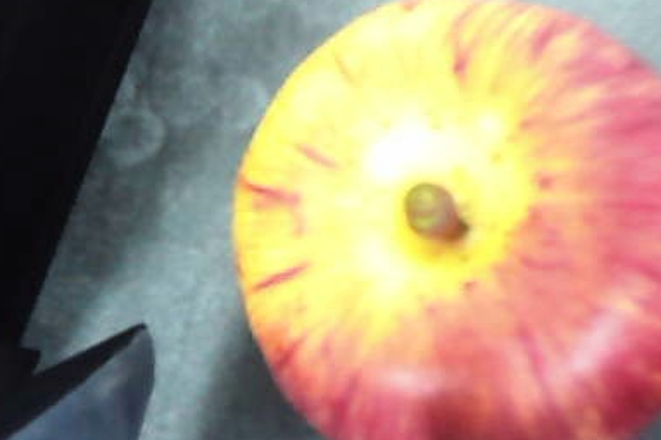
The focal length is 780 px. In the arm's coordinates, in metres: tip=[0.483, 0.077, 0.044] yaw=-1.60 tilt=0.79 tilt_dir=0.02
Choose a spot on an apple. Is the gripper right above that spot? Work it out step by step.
Apple: pixel (480, 237)
Going straight down, the gripper lands at: (430, 346)
Error right in the image ~ 0.007 m
Error up in the image ~ 0.005 m
Image right, in the arm's axes = (cos(yaw), sin(yaw)) = (cos(-1.60), sin(-1.60)) = (-0.029, -1.000)
Image up, in the arm's axes = (-sin(yaw), cos(yaw)) = (1.000, -0.029)
Move = error right * image right + error up * image up = 0.007 * (-0.029, -1.000) + 0.005 * (1.000, -0.029) = (0.005, -0.007) m
Target = tip + move = (0.483, 0.077) + (0.005, -0.007) = (0.488, 0.070) m
Distance to move = sqrt(0.005**2 + (-0.007)**2) = 0.009 m
Lined up (within 0.02 m)? 0.009 < 0.02, so yes
